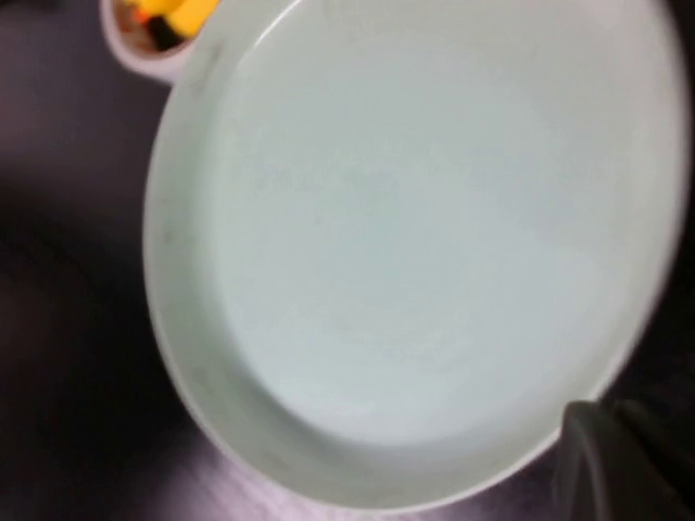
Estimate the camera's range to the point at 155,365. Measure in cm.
Roughly 29.5 centimeters
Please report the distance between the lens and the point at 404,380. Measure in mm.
Roughly 228 millimeters
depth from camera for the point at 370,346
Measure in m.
Roughly 0.236 meters
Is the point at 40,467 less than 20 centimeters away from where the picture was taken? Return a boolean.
False
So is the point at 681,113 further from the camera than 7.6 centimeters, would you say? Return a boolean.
True
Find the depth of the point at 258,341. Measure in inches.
Roughly 10.4 inches
